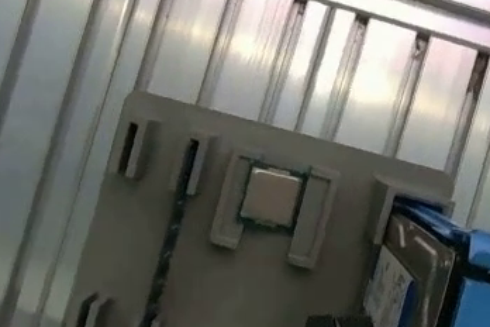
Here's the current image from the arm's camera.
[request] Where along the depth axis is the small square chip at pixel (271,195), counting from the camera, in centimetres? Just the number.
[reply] 32.9
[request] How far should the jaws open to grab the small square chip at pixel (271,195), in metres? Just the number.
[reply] 0.032
